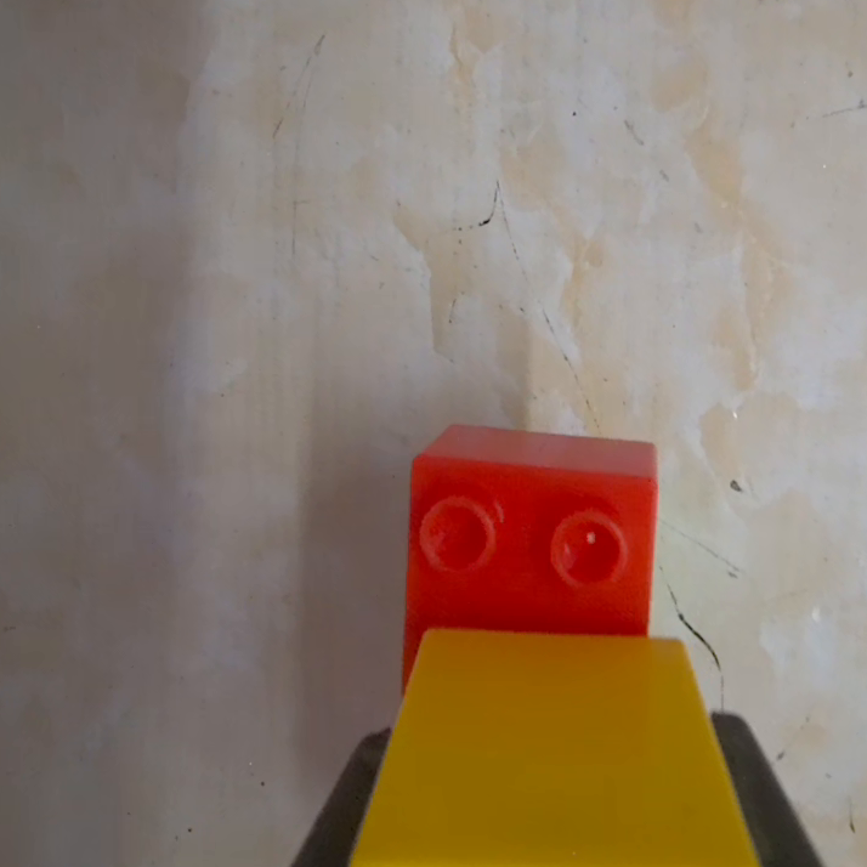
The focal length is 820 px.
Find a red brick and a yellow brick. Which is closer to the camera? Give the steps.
Red brick: pixel (534, 533), depth ≈ 10.1 cm
Yellow brick: pixel (553, 831), depth ≈ 6.8 cm
Compare the depths: 6.8 < 10.1
Closer to the camera: yellow brick
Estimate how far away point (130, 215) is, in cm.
17.1
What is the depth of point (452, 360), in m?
0.164
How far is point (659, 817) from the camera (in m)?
0.070
